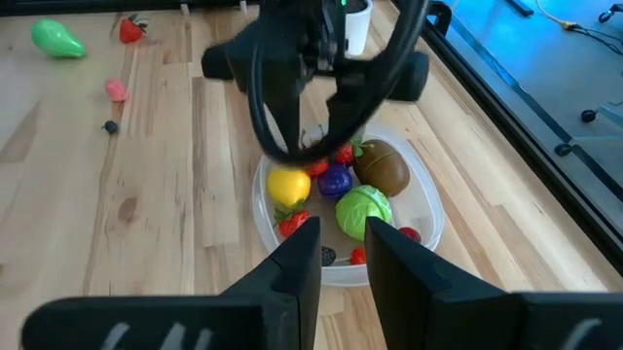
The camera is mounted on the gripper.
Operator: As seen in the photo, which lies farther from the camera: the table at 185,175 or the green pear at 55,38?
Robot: green pear
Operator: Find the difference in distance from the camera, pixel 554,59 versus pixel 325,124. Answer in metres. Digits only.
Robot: 2.031
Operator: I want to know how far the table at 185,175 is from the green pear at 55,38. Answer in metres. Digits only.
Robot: 0.299
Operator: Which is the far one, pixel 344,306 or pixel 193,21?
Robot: pixel 193,21
